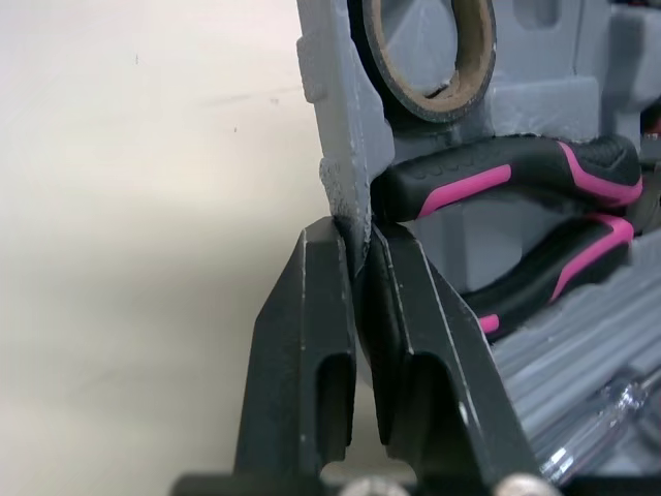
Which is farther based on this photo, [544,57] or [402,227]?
[544,57]

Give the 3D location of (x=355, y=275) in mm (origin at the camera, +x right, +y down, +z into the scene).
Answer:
(5, 5, 78)

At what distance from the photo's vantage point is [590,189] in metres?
0.118

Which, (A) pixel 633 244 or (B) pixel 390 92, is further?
(A) pixel 633 244

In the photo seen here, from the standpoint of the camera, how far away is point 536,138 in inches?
4.33

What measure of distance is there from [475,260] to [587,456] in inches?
2.53

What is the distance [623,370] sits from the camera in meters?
0.126

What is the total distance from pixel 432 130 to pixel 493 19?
0.112 ft

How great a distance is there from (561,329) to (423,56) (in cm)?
8.8

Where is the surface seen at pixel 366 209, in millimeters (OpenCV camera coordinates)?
(7, -7, 78)

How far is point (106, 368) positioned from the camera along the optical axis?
0.128 metres

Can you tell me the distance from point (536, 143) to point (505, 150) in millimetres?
12

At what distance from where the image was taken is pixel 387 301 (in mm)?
65

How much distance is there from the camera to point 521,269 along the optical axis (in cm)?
11.9

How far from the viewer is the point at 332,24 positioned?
72 millimetres

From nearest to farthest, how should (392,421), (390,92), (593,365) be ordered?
(392,421)
(390,92)
(593,365)

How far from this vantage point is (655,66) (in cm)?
13.8

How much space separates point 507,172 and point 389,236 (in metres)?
0.045

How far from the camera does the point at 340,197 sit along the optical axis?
0.272 ft

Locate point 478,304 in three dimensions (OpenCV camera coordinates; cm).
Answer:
(4.0, 1.5, 10.8)

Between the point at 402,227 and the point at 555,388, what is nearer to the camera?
the point at 402,227

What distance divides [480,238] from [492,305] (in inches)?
0.76

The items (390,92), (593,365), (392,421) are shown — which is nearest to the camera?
(392,421)
